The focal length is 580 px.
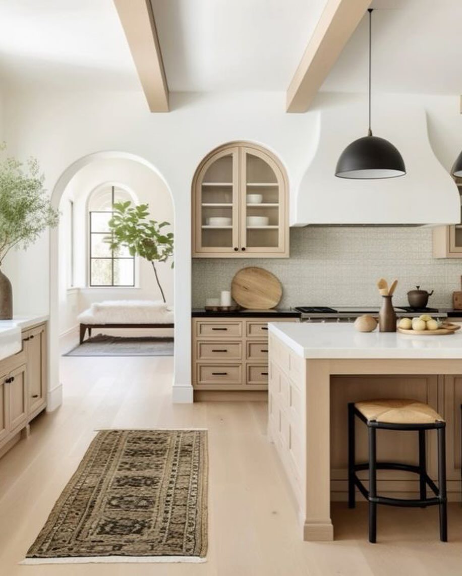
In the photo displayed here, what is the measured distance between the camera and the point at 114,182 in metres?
11.4

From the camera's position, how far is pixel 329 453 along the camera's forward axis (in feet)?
9.02

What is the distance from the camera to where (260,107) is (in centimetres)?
538

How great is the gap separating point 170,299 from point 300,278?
18.8 ft

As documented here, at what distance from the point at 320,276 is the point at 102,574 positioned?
4017 millimetres

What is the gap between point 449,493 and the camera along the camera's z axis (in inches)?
119

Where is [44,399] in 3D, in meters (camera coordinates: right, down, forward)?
(-1.58, 0.94, 4.90)

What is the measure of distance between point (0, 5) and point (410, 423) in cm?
335

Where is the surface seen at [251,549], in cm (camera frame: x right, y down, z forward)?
(9, 114, 252)

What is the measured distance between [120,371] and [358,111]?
3914 mm

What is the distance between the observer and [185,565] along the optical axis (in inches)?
93.9

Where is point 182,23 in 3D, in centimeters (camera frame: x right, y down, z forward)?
(-32, -174, 381)

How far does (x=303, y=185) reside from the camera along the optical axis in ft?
16.9

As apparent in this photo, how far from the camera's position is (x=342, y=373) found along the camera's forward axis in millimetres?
2707

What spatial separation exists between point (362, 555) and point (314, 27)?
3196 millimetres

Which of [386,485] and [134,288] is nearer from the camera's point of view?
[386,485]

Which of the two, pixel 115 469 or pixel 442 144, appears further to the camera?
pixel 442 144

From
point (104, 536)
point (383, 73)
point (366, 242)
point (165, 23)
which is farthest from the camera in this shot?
point (366, 242)

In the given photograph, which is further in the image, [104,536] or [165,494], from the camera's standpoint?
[165,494]

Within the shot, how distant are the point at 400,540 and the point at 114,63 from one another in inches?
152

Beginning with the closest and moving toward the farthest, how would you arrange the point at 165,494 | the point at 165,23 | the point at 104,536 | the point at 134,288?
the point at 104,536
the point at 165,494
the point at 165,23
the point at 134,288

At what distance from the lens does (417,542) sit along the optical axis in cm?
259

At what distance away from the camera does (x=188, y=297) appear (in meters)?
5.38
